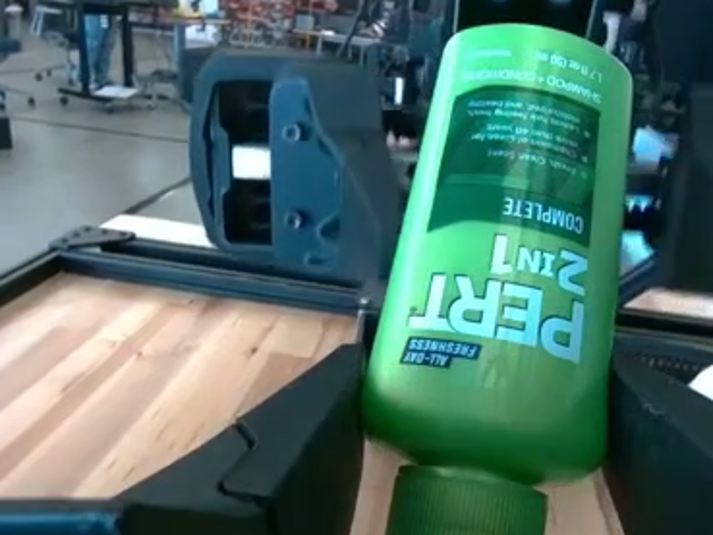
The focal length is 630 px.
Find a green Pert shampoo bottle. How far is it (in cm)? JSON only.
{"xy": [487, 371], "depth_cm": 9.3}
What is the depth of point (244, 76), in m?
0.171
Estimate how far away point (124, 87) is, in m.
4.841
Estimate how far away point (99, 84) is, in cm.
487.3
